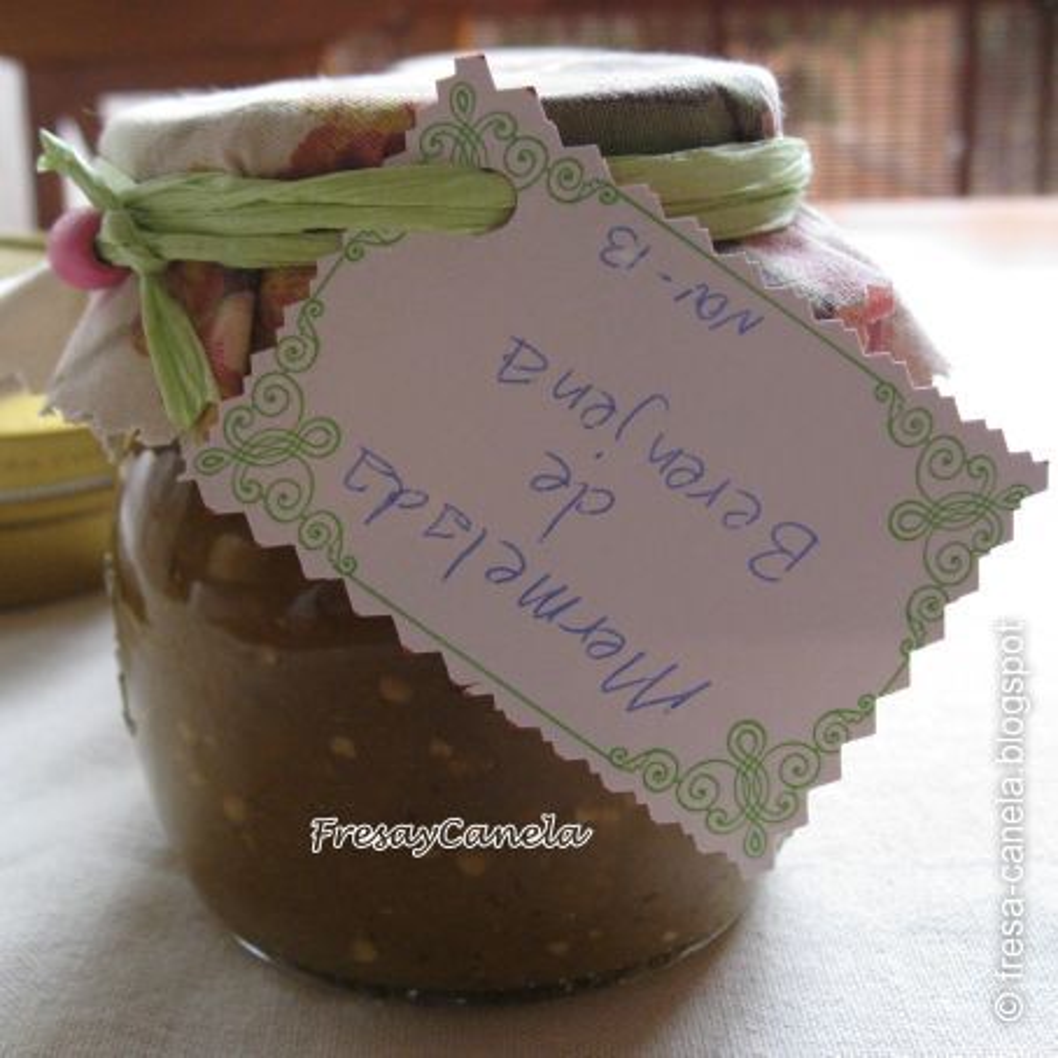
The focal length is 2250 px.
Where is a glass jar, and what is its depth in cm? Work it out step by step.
Location: (348, 681)
Endpoints: (369, 982), (439, 66)
Size in the image = sqrt((439 - 369)**2 + (982 - 66)**2) = 919 px
Actual size ~ 10.0 cm
Distance = focal length * actual size / size in the image = 2250 * 10.0 / 919 = 24.5 cm
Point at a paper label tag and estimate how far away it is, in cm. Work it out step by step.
Location: (614, 478)
Endpoints: (313, 290), (907, 667)
Size in the image = sqrt((907 - 313)**2 + (667 - 290)**2) = 704 px
Actual size ~ 7.1 cm
Distance = focal length * actual size / size in the image = 2250 * 7.1 / 704 = 22.7 cm
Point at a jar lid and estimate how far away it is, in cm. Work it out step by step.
Location: (399, 92)
Endpoints: (101, 138), (777, 87)
Size in the image = sqrt((777 - 101)**2 + (138 - 87)**2) = 678 px
Actual size ~ 7.0 cm
Distance = focal length * actual size / size in the image = 2250 * 7.0 / 678 = 23.2 cm
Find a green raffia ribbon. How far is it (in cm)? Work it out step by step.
Location: (374, 203)
Endpoints: (101, 252), (807, 168)
Size in the image = sqrt((807 - 101)**2 + (252 - 168)**2) = 711 px
Actual size ~ 7.3 cm
Distance = focal length * actual size / size in the image = 2250 * 7.3 / 711 = 23.1 cm
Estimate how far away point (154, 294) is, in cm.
24.0
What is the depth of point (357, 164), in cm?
22.6
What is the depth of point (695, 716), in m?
0.234
